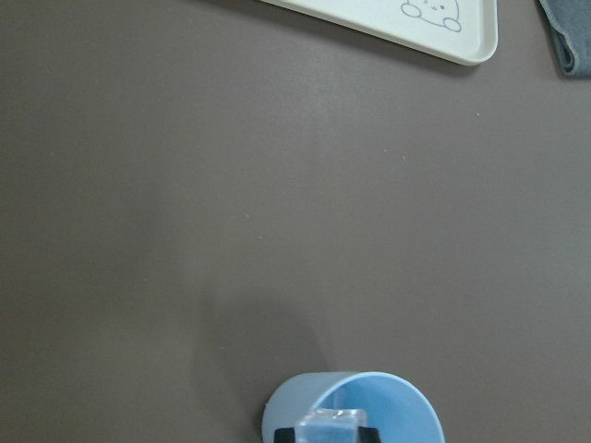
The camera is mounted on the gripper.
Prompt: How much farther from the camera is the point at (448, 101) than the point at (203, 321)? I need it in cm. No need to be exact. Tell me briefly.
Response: My estimate is 10 cm.

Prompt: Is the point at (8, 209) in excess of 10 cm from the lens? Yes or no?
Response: yes

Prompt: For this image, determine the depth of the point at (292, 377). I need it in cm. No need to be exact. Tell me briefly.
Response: The depth is 26 cm.

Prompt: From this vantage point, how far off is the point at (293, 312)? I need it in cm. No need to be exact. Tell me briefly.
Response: Around 27 cm.

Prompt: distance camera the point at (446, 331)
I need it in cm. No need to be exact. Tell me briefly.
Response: The camera is 31 cm from the point at (446, 331).

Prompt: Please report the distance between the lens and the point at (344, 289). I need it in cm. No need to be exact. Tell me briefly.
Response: Looks like 29 cm.

